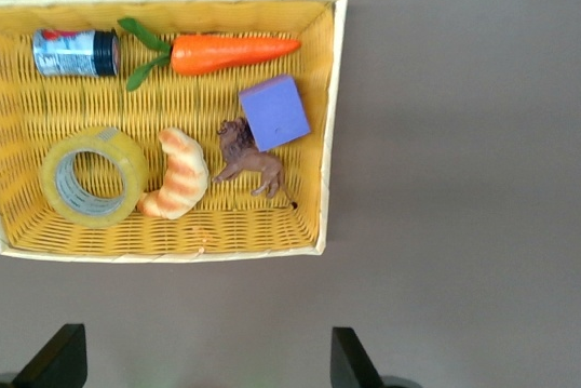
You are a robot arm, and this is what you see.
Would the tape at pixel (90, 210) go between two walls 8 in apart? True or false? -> True
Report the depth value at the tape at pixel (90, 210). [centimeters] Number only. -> 49.3
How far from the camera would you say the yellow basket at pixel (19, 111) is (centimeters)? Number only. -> 48.9
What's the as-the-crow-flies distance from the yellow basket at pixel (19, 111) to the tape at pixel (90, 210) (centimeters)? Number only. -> 14.2
